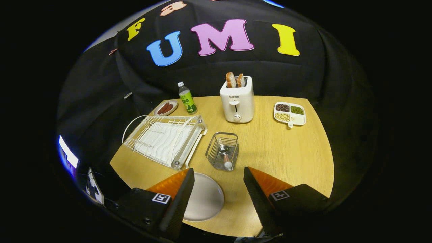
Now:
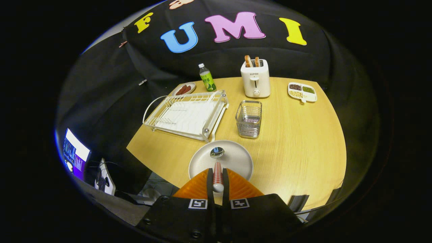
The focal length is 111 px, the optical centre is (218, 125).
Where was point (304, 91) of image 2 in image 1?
[292, 112]
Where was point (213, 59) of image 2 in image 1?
[196, 75]
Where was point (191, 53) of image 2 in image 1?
[174, 68]
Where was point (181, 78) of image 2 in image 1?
[166, 93]
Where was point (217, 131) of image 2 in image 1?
[192, 160]
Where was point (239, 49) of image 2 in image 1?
[224, 63]
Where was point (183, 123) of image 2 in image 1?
[159, 147]
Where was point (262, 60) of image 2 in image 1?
[246, 78]
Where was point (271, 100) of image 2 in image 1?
[253, 125]
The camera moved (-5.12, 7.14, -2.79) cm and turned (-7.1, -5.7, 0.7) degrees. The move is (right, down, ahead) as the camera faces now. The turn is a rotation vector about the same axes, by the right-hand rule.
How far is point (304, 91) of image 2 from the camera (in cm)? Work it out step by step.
In image 1: (292, 112)
Lens distortion: too large to triangulate
Estimated depth ≈ 39.3 cm
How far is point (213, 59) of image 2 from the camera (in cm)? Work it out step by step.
In image 1: (196, 75)
Lens distortion: too large to triangulate
Estimated depth ≈ 66.0 cm
